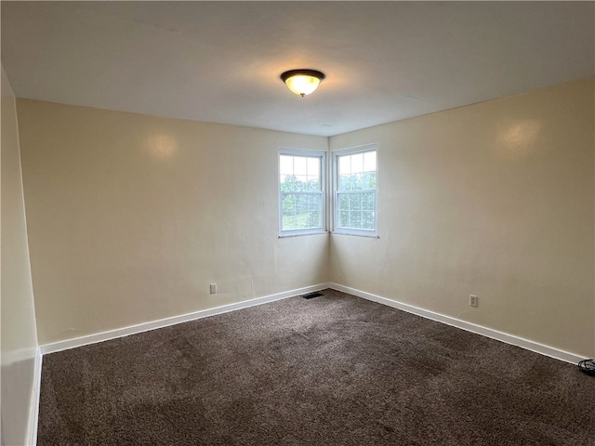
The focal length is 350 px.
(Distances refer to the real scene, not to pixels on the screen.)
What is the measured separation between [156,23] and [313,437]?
2.48 meters

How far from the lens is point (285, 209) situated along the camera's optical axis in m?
4.95

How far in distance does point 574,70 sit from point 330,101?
1.87m

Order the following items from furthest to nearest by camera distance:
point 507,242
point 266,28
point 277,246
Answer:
point 277,246 → point 507,242 → point 266,28

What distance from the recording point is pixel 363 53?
2.20 m

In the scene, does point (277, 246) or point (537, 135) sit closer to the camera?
point (537, 135)

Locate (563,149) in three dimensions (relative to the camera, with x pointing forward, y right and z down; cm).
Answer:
(289, 222, -61)

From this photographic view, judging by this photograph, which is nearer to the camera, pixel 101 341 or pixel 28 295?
pixel 28 295

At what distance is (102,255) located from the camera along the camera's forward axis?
138 inches

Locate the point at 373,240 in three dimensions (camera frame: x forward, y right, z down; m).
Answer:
(4.68, 1.02, 0.23)

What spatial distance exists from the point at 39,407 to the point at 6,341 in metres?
1.15

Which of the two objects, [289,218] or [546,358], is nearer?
[546,358]

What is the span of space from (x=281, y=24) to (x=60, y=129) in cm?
253

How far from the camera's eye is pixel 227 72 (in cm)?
249

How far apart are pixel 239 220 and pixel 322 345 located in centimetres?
191

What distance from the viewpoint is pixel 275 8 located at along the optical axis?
65.7 inches

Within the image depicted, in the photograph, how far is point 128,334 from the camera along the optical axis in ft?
12.0

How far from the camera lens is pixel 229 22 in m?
1.80

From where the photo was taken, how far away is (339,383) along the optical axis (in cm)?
266

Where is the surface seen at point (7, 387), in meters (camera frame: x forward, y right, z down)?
(1.54, -1.28, 0.73)

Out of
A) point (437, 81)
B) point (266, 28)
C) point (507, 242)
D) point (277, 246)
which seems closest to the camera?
point (266, 28)

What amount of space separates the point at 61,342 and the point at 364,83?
3.63 m

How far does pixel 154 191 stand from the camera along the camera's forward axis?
3775 millimetres
